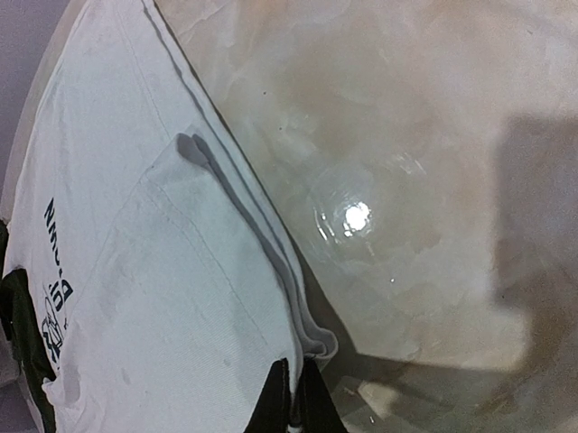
Query: From where the camera stands, is point column 239, row 343 or point column 529, row 345 closer? Format: JSON
Result: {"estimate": "point column 529, row 345"}
Query: Judge whether point column 248, row 240 lies more than 20 centimeters away from the camera. Format: JSON
Result: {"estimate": false}
Query: How far is point column 325, row 264 from where the picture was taken in centimetres? Round it. Format: JSON
Result: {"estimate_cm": 10}
Query: Compute the depth of point column 176, row 412 in camera coordinates. (Unit: centimetres) Round it. Format: JSON
Result: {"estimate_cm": 14}
Query: Find which of point column 255, row 280 and point column 389, row 356 lies farther from the camera. Format: JSON
Result: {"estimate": "point column 255, row 280"}
